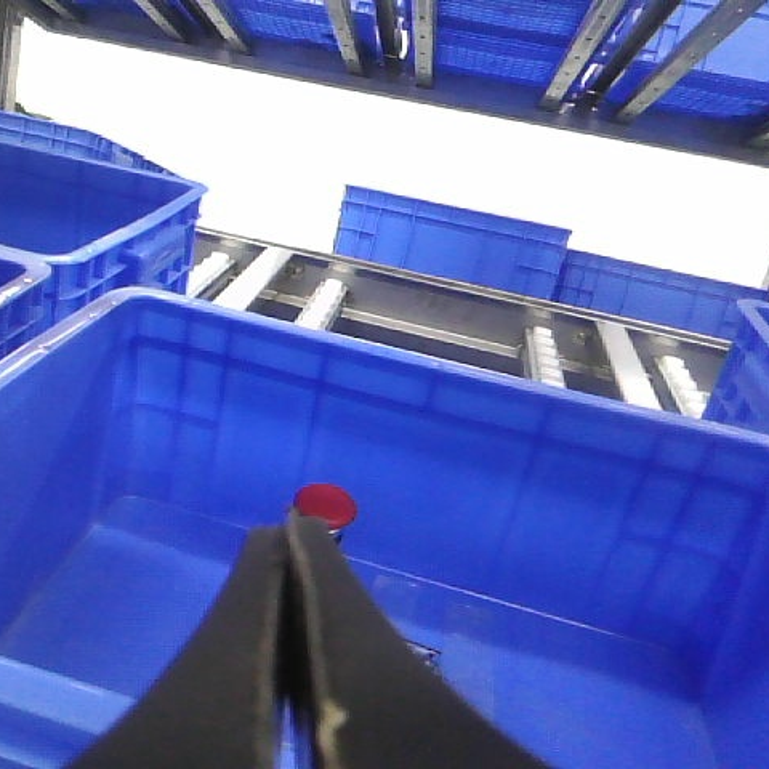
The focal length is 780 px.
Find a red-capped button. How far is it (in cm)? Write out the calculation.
Location: (329, 503)
Edges: (300, 490), (354, 517)
Size in pixels = sqrt((354 - 300)^2 + (517 - 490)^2) = 60 px
True size: about 3.6 cm
Distance from the camera = focal length * true size / size in pixels = 780 * 3.6 / 60 = 46.8 cm
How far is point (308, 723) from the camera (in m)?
0.086
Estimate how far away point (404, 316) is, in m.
1.119
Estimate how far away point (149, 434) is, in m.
0.527
